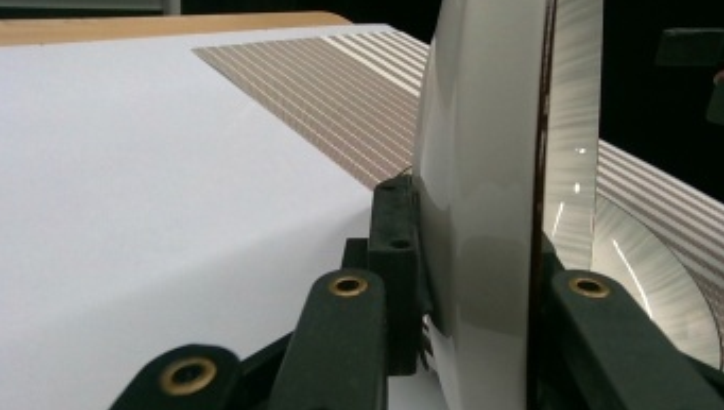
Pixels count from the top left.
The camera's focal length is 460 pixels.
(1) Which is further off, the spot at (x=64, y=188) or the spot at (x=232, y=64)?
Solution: the spot at (x=232, y=64)
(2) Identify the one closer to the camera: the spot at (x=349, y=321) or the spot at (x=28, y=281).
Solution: the spot at (x=349, y=321)
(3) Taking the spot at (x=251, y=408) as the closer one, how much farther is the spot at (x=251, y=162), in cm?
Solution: about 23.7 cm
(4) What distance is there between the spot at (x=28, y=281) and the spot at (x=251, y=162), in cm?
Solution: about 13.5 cm
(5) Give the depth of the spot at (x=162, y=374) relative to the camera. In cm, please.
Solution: about 5.9 cm
